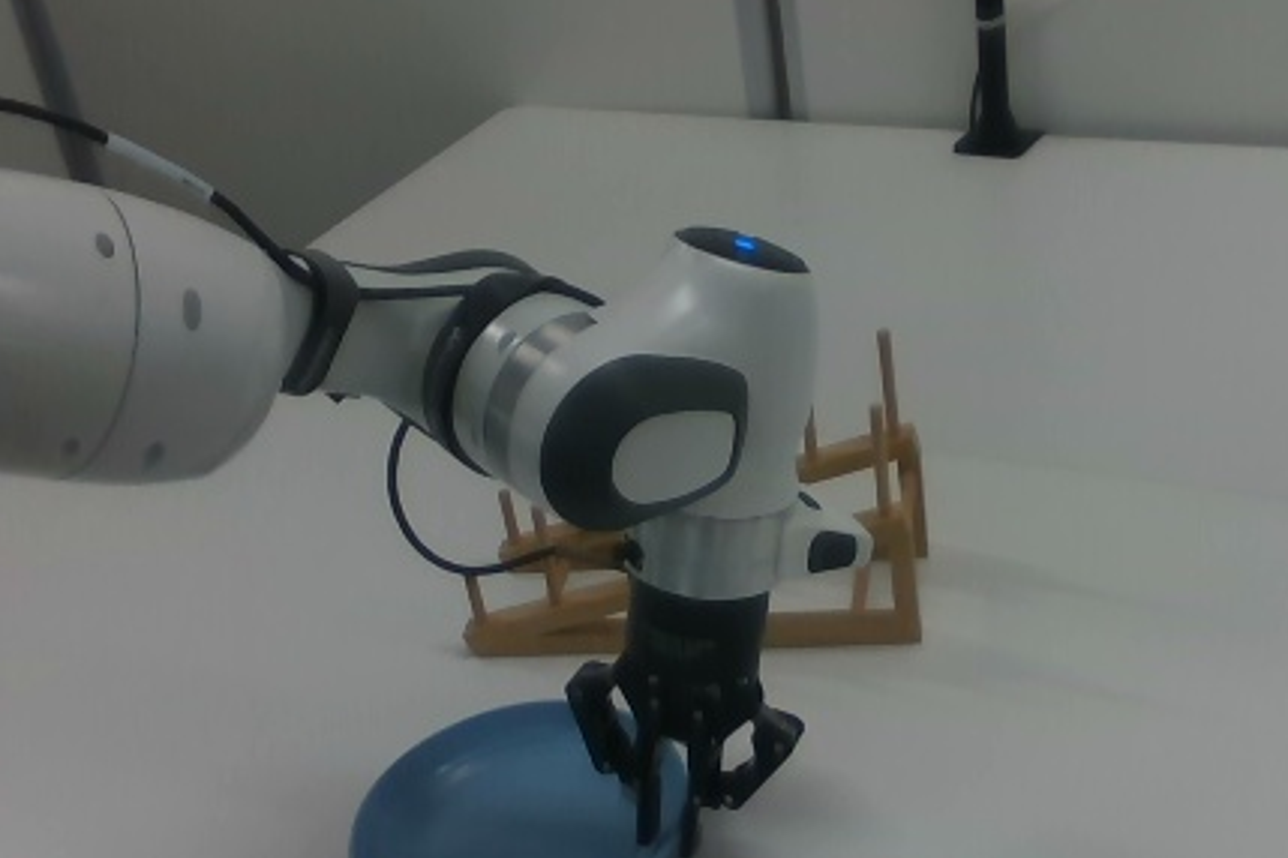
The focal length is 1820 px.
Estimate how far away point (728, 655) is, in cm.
94.8
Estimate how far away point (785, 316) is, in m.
0.87
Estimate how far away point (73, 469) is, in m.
0.66
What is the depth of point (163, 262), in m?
0.65
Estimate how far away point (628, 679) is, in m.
0.99
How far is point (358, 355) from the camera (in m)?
0.85
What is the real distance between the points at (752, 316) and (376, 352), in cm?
17.8
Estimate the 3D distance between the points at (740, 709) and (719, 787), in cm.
5.6
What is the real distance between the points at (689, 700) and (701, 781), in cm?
5.0
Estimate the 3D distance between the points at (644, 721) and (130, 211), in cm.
43.7
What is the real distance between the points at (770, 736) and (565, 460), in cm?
24.2
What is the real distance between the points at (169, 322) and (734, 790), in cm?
46.0
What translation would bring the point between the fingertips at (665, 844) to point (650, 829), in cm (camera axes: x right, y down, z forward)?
-0.9, -0.9, 0.0
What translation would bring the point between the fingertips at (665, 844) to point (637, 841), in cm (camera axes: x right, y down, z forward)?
-1.5, -0.3, -0.9
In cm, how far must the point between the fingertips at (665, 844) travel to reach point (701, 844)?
2.7
